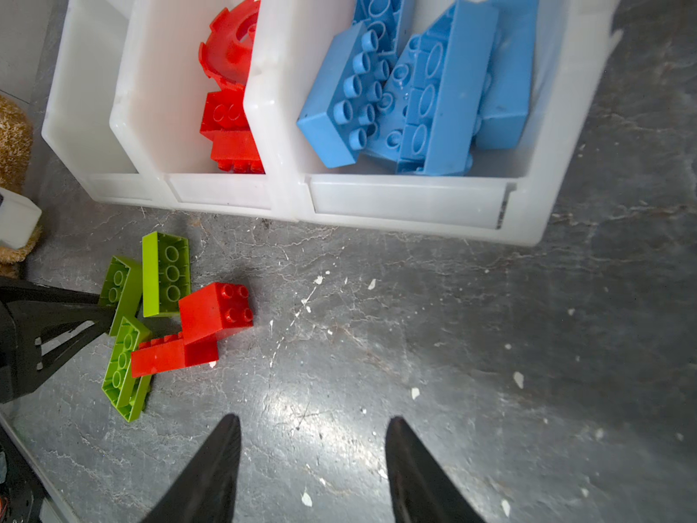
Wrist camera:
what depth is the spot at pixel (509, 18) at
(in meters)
About 0.140 meters
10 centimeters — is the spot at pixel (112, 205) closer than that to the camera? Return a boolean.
False
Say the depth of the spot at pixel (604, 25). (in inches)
About 3.5 inches
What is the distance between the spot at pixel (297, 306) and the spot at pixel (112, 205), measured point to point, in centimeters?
About 26.4 centimeters
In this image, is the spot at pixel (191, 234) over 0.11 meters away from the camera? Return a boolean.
True
